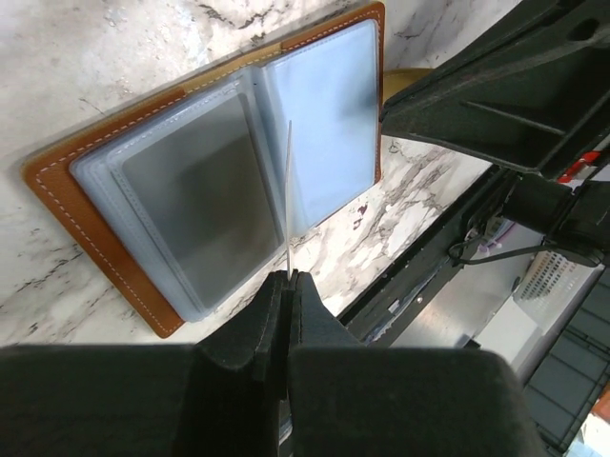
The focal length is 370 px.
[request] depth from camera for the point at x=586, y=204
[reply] 39.0 centimetres
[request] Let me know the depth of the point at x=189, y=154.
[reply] 13.3 centimetres
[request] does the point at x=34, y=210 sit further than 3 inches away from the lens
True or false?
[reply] True
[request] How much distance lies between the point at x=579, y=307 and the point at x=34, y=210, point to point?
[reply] 284.5 centimetres
